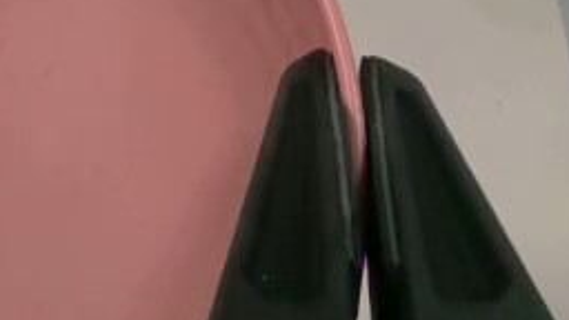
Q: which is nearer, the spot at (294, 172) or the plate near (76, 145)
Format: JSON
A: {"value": "spot at (294, 172)"}
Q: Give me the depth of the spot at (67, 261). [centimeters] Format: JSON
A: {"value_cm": 17.1}
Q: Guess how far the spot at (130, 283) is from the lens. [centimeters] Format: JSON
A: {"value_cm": 16.0}
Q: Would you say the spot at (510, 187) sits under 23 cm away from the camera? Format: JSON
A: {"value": false}
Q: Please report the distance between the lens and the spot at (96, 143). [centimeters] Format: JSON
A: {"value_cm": 17.0}
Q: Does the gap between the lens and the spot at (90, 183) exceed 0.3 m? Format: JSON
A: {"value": false}
